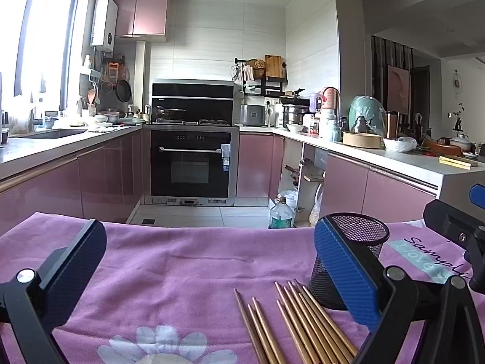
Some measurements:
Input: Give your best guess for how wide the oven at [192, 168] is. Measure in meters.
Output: Approx. 0.827 meters.
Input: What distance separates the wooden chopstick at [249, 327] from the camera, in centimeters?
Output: Approx. 21.5 centimeters.
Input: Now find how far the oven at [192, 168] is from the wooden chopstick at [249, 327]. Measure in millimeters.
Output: Approx. 2217 millimeters.
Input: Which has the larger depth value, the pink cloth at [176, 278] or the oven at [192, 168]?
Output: The oven.
